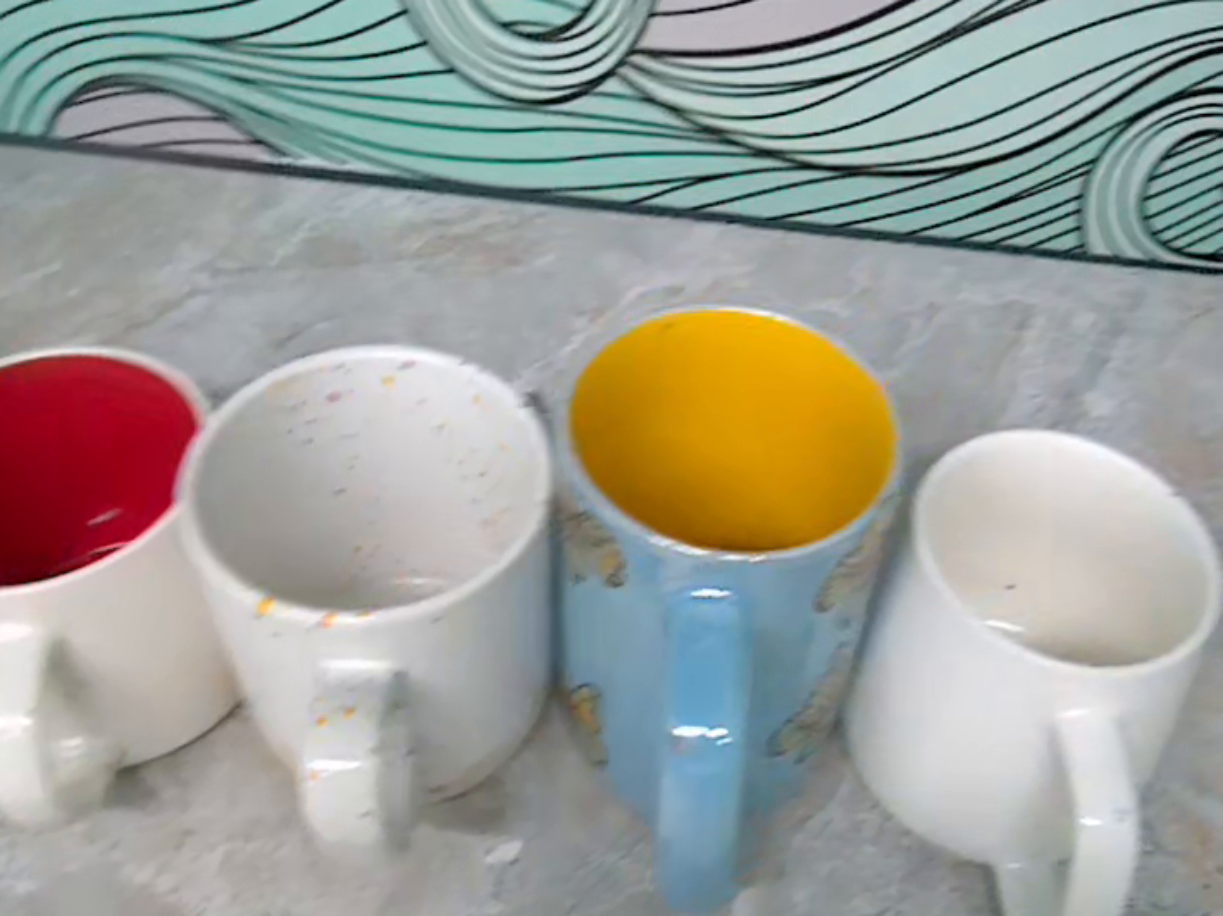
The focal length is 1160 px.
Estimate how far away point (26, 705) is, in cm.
27.5
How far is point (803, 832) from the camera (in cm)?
34.5
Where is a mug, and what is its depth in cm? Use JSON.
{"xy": [1037, 531], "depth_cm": 34.9}
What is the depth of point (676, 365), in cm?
30.9
